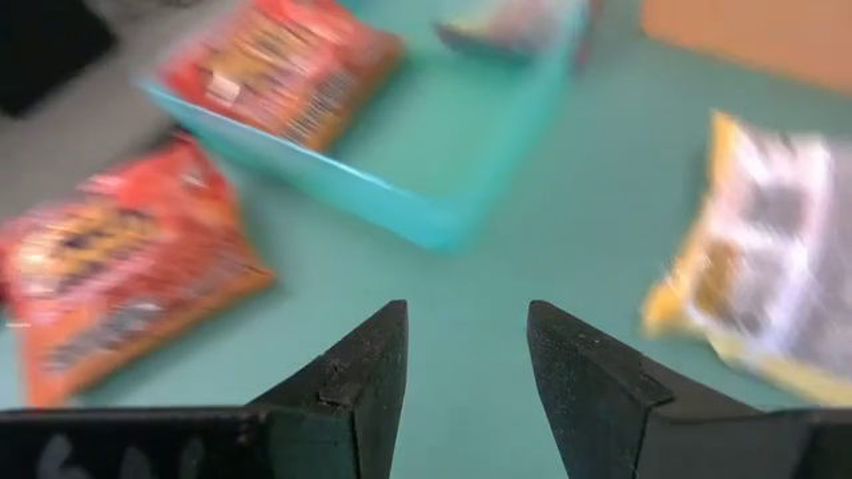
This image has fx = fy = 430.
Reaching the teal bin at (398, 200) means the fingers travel 2.6 cm left, 0.1 cm up and 12.1 cm forward.
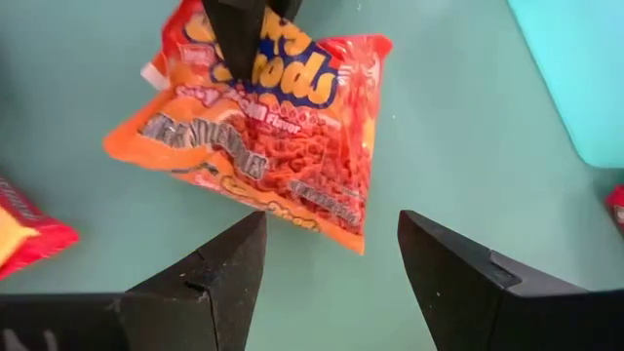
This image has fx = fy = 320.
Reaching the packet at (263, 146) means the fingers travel 2.8 cm left, 2.4 cm up and 1.9 cm forward.
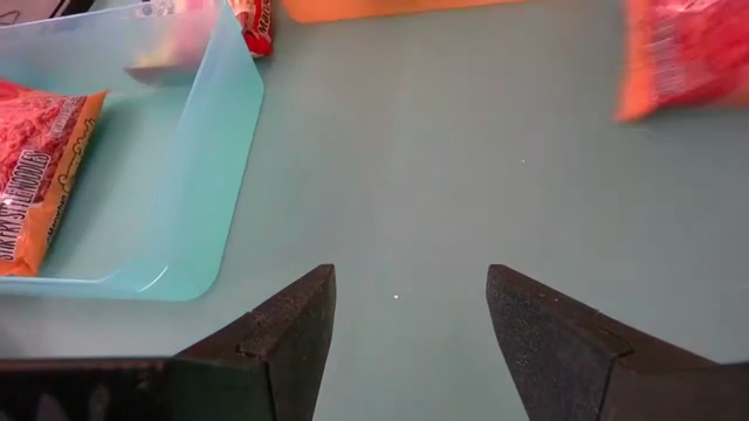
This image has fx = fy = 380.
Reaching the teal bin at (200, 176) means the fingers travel 10.4 cm left, 0.7 cm up and 9.7 cm forward.
